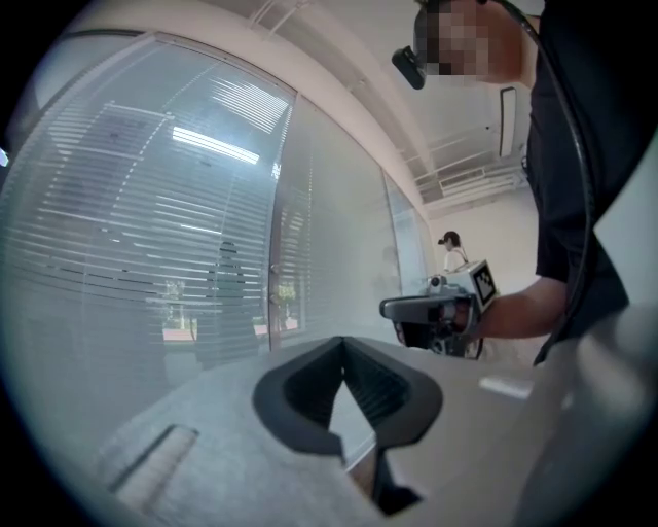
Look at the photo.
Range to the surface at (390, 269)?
113.4 centimeters.
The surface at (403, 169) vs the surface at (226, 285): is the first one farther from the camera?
Yes.
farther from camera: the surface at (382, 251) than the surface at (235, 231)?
Yes.
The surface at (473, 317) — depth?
16.1 centimeters.
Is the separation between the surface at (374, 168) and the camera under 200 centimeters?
Yes.
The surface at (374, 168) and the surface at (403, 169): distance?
147.9 centimeters.
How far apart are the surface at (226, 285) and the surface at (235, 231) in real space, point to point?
17.2 centimeters.
